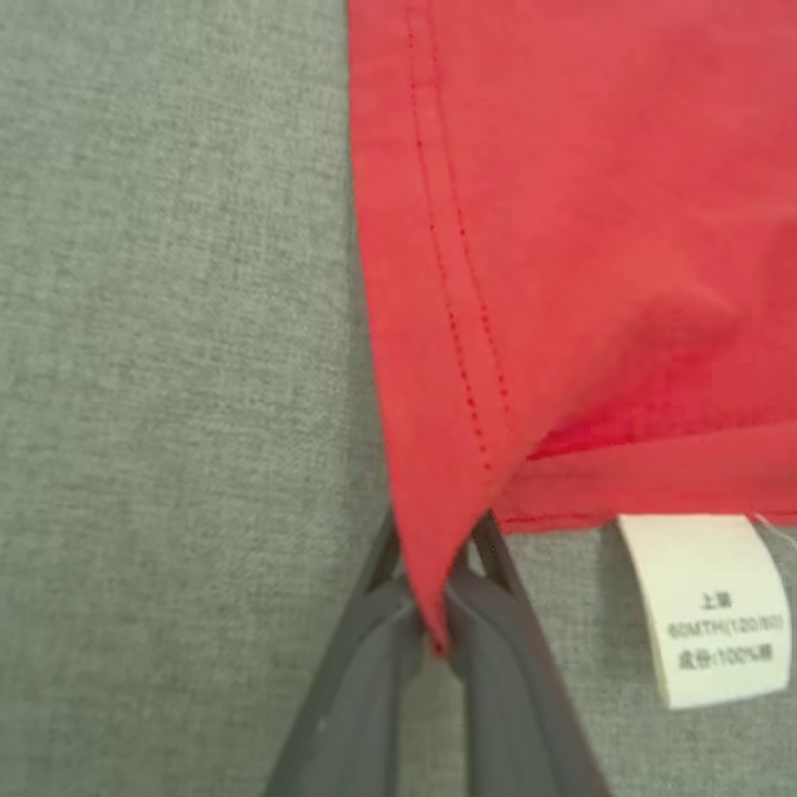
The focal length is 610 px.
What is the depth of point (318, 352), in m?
0.098
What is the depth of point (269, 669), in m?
0.085
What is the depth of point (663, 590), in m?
0.093
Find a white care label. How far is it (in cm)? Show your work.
Location: (718, 611)
Edges: (691, 516), (737, 700)
Apparent size = √((737 − 691)² + (700 − 516)²) = 190 px
True size ≈ 2.9 cm
Depth = focal length × true size ÷ apparent size = 610 × 2.9 ÷ 190 = 9.3 cm
